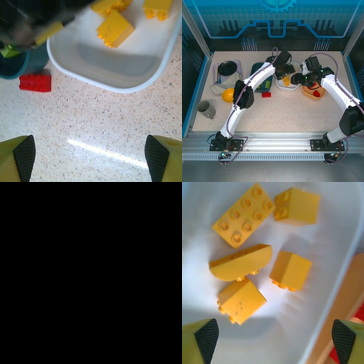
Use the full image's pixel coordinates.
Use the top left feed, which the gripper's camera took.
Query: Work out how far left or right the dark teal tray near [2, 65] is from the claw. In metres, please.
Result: About 0.185 metres left.
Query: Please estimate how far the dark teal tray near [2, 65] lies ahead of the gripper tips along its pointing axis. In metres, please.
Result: Around 0.263 metres forward.
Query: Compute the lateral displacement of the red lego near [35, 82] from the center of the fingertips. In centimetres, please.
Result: Looks like 9.9 centimetres left.
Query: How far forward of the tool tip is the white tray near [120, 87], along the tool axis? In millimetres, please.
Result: About 105 millimetres, forward only.
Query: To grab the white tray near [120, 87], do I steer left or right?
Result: Hmm, right.
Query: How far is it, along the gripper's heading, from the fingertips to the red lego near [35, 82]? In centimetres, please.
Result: Something like 20.9 centimetres.
